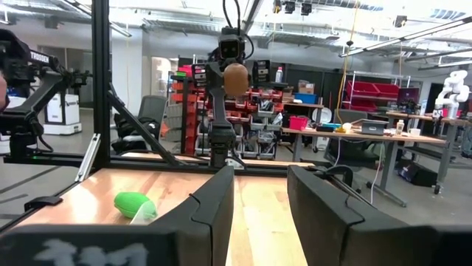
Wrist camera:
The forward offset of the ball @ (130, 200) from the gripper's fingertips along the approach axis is 0.290 m.
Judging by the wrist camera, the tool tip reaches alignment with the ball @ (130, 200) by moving down.
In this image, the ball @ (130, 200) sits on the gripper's left.
